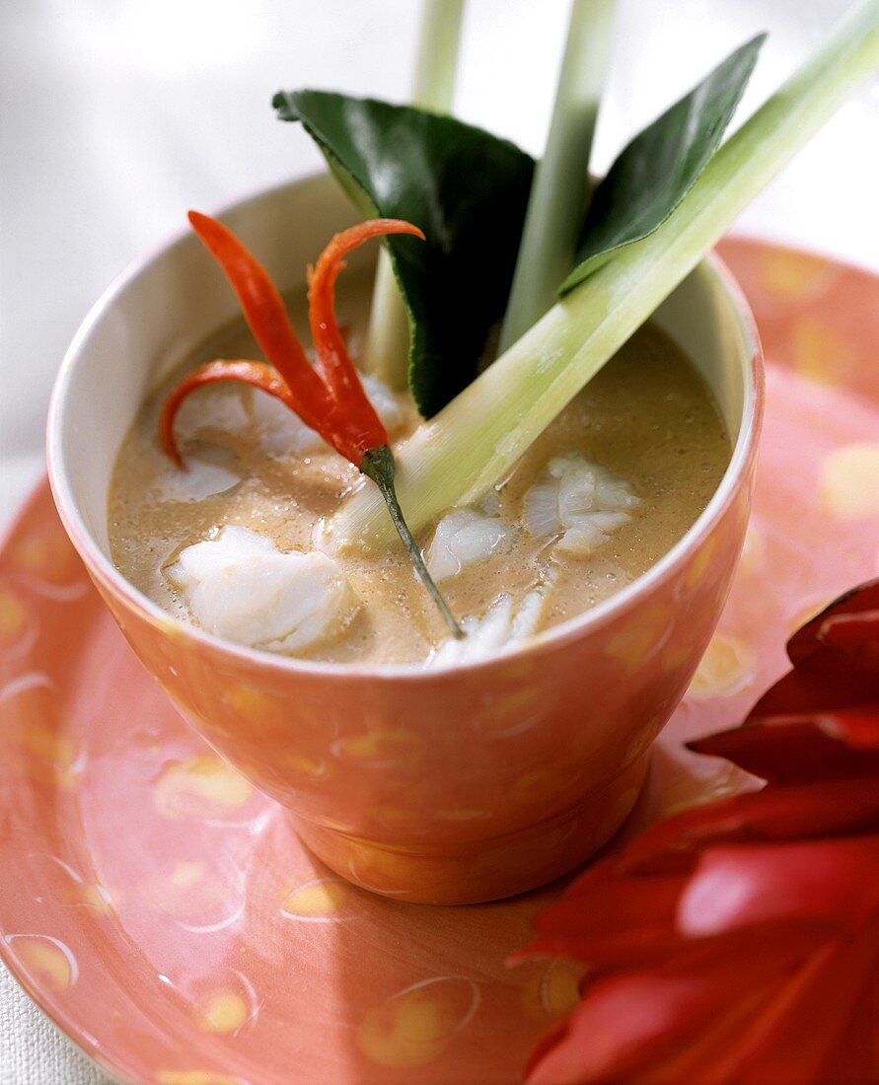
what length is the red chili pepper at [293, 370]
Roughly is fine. 8 cm.
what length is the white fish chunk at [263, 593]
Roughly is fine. 3 cm.
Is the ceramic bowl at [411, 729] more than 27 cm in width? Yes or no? No.
